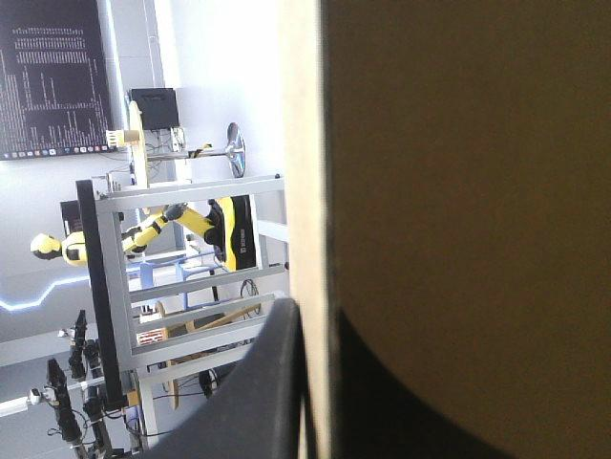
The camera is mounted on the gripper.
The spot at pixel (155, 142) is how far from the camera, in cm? That's 447.0 cm.
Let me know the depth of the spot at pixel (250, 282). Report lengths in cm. Roughly 278.8 cm.
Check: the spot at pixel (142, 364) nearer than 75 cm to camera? no
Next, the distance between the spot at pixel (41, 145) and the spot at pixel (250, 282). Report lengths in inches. Best guess: 109.8 in.
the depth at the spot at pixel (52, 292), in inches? 170.0 in, roughly.
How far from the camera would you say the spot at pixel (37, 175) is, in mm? 4296 mm, roughly.
